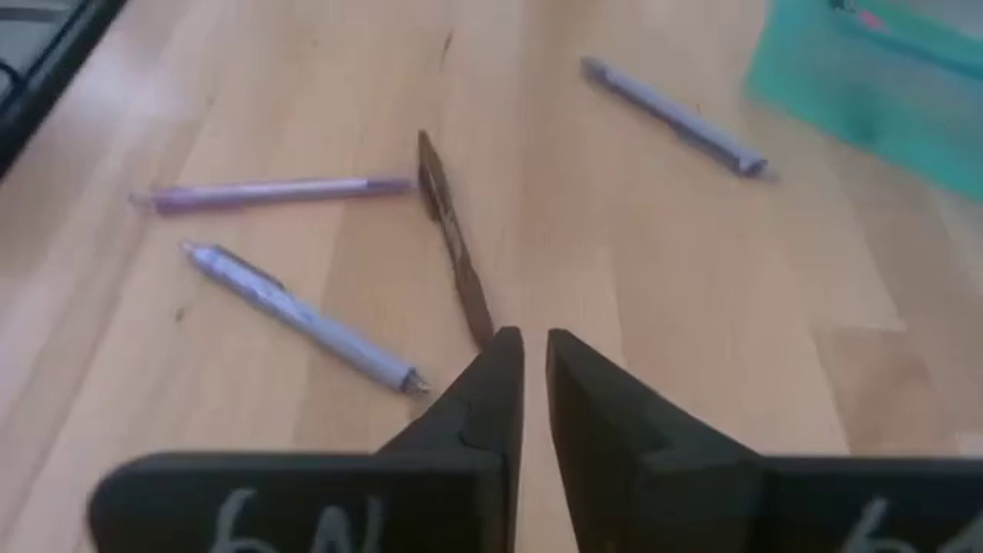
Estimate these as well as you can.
Would moving the gripper right in the camera's view bring it closer to the lavender pen at (172, 200)?
no
Would you disagree or agree that, from the camera's view, the lavender pen at (172, 200) is not on the gripper's right?
agree
Which side edge of the image does the dark brown pen at (435, 186) fail to be nearer to than the blue-grey pen at (217, 261), left or right?
left
Suppose the blue-grey pen at (217, 261) stays put and the dark brown pen at (435, 186) gets nudged toward it. Seen from the camera, does the dark brown pen at (435, 186) slide left or right?
left
